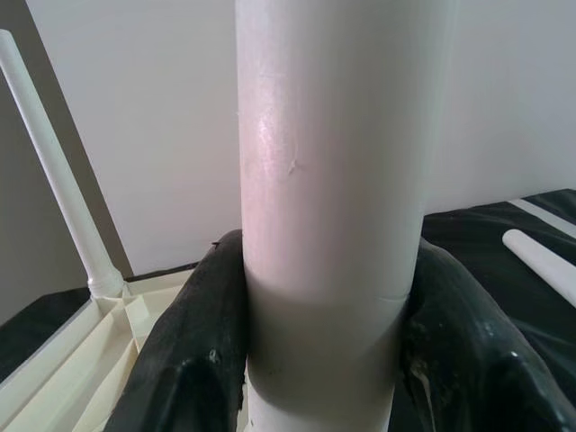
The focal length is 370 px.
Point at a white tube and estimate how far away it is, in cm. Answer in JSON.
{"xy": [340, 76], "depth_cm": 5.5}
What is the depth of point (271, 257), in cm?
6.5
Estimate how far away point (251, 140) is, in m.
0.064
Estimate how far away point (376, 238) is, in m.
0.061
